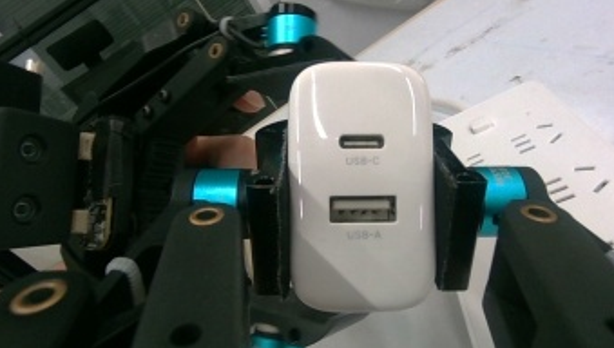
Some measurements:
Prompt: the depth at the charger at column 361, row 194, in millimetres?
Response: 94 mm

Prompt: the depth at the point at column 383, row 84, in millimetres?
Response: 95 mm

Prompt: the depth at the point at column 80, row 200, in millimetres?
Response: 148 mm

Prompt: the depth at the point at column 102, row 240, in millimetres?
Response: 140 mm

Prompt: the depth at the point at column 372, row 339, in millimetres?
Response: 202 mm

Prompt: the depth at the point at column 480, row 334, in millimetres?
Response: 142 mm

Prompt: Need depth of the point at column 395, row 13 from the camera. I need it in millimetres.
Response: 1792 mm

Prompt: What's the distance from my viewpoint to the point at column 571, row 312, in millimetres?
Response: 53 mm

